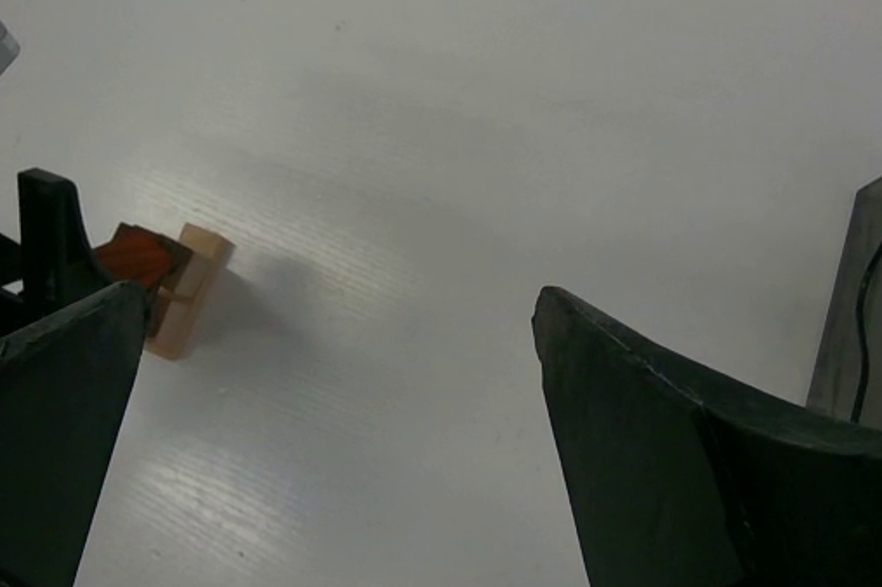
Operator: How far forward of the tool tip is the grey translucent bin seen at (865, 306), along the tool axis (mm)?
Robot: 123 mm
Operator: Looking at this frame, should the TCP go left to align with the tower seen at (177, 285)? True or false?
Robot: true
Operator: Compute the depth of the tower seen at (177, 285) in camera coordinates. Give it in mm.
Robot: 426 mm
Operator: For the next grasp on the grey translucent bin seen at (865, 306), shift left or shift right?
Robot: right
